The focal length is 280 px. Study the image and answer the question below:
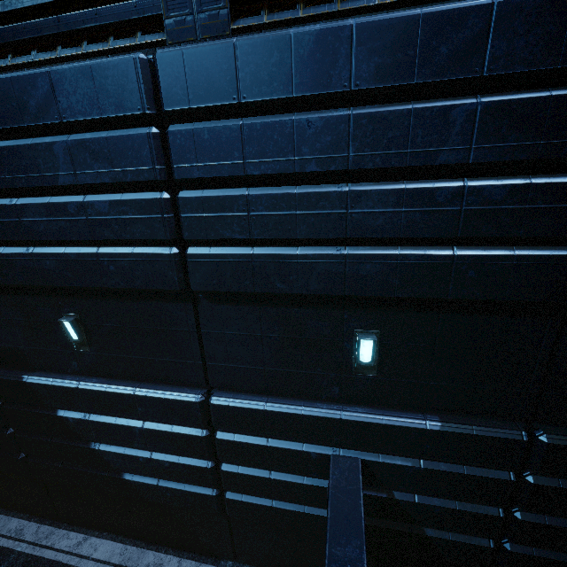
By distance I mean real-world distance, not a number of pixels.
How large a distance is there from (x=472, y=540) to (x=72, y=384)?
9.29 metres

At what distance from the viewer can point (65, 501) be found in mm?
8766

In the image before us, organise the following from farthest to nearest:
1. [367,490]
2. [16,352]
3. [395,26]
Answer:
[16,352] > [367,490] > [395,26]

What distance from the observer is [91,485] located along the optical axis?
780cm

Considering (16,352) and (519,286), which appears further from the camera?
(16,352)

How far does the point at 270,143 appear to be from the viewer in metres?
4.02

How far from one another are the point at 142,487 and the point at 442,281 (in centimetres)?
864

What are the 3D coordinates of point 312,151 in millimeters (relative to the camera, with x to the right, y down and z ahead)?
(401, -1834, 3951)

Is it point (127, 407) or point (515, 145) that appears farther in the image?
point (127, 407)

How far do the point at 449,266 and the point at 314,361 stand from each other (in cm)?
277

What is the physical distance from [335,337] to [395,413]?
1.90m

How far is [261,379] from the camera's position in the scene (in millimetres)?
5699

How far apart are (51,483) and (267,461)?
24.4ft

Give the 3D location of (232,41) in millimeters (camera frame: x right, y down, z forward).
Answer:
(-669, -3182, 3723)

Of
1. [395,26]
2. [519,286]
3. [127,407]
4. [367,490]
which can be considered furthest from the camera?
[127,407]

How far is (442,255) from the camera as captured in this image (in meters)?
4.06

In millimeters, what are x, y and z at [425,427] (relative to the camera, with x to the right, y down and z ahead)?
(2545, 2577, 5074)

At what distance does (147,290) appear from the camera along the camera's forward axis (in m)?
5.33

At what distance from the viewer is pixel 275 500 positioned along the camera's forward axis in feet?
21.7

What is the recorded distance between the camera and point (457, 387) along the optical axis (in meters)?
4.92

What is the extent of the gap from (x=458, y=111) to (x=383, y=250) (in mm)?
1904

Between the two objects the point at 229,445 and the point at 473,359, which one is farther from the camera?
the point at 229,445

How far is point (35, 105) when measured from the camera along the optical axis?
14.8 feet
